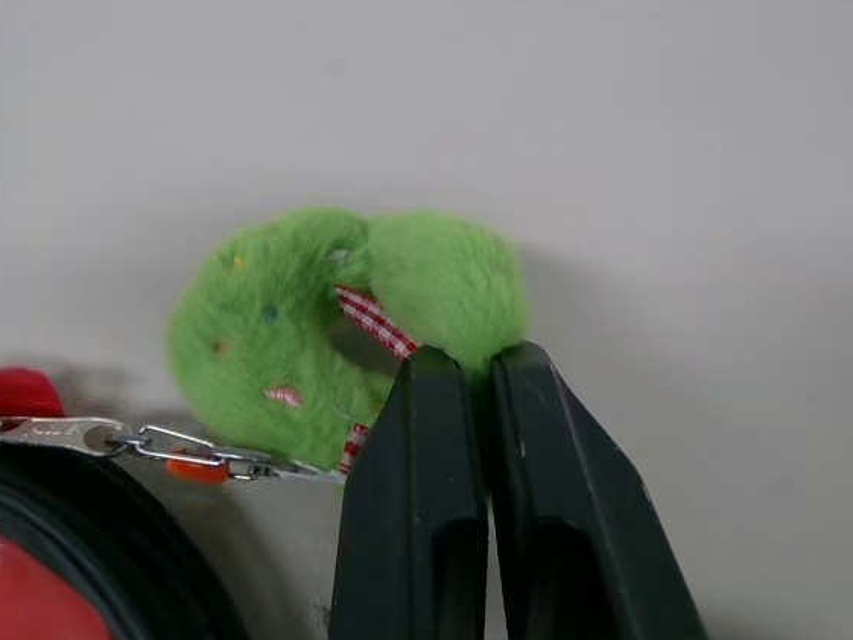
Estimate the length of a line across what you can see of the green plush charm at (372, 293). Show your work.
Actual size ≈ 5.7 cm
Opposite edges: (194, 411), (476, 225)
Size in the image = √((476 − 194)² + (411 − 225)²) = 338 px
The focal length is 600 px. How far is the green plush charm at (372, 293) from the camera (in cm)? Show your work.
Depth = focal length × actual size ÷ size in the image = 600 × 5.7 ÷ 338 = 10.1 cm
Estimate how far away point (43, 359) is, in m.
0.126
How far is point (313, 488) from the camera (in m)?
0.119
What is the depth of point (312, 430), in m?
0.099
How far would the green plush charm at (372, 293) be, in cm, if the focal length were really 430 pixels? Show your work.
Depth = focal length × actual size ÷ size in the image = 430 × 5.7 ÷ 338 = 7.3 cm
